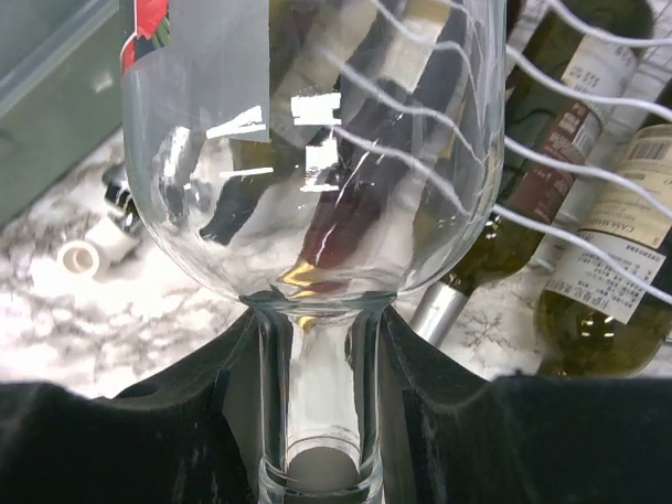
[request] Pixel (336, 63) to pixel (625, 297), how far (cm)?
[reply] Around 24.0 cm.
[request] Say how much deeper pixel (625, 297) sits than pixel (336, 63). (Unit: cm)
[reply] Roughly 15.9 cm.
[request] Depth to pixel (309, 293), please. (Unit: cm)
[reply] Depth: 10.6 cm.
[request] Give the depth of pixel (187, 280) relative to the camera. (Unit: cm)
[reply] 39.9 cm.
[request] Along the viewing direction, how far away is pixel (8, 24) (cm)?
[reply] Roughly 30.1 cm from the viewpoint.
